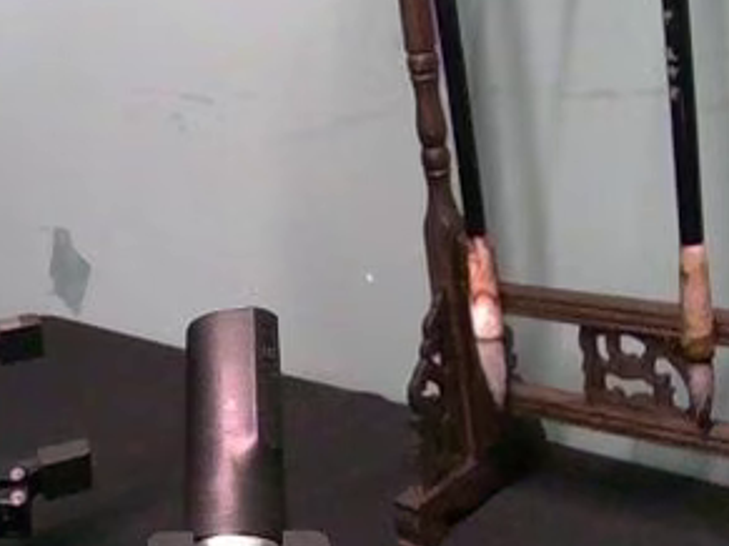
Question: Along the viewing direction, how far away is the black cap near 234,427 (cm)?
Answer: 16.3 cm.

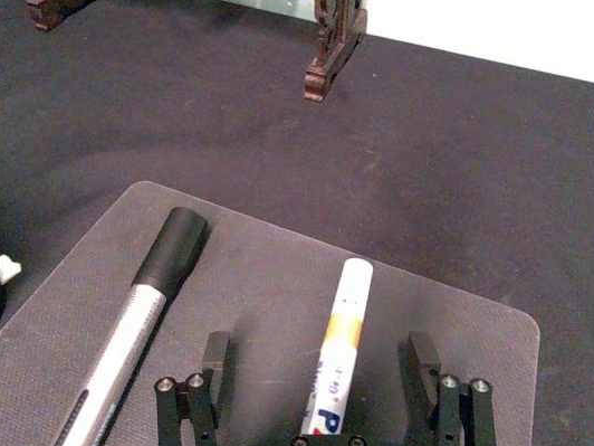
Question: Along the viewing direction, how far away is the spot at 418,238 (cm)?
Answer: 23.2 cm.

